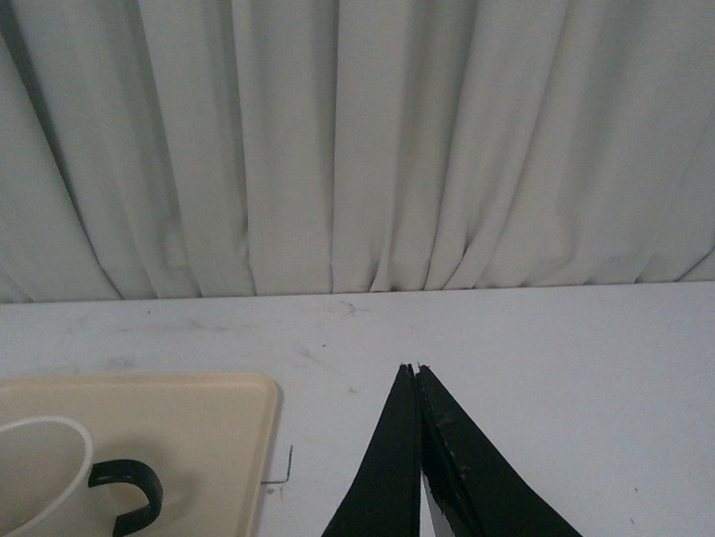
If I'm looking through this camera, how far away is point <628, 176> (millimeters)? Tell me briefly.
Close to 503 millimeters.

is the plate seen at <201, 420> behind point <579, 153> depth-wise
no

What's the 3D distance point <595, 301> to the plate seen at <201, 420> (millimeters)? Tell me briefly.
Best guess: 494 millimeters.

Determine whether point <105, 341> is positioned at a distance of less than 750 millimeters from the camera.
yes

